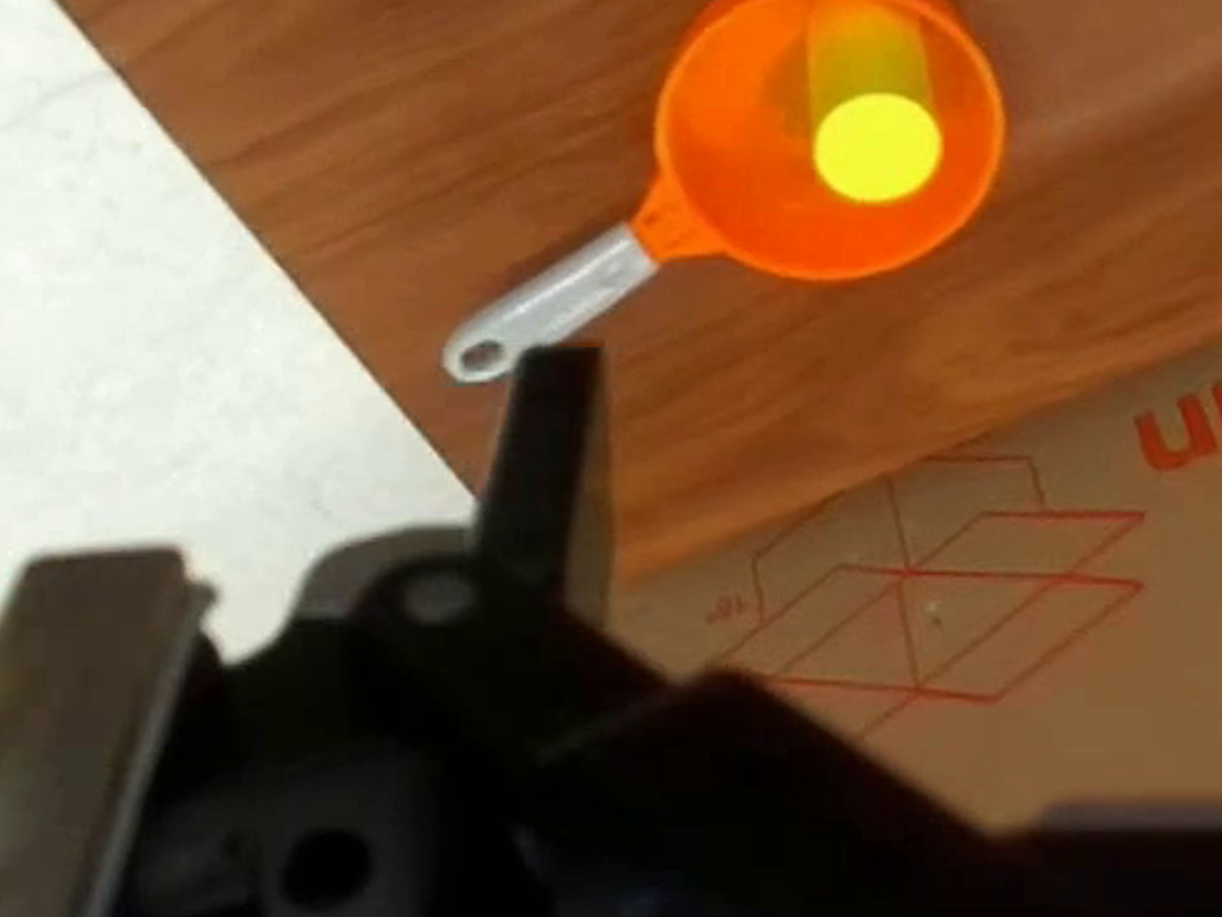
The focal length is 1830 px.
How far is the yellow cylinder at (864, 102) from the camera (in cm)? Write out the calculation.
True span ≈ 3.0 cm
Endpoints: (809, 106), (931, 99)
Span in pixels = √((931 - 809)² + (106 - 99)²) = 122 px
Depth = focal length · true span / span in pixels = 1830 · 3.0 / 122 = 45.0 cm
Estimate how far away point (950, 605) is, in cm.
58.8
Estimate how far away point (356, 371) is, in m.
1.527
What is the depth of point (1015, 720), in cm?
55.4
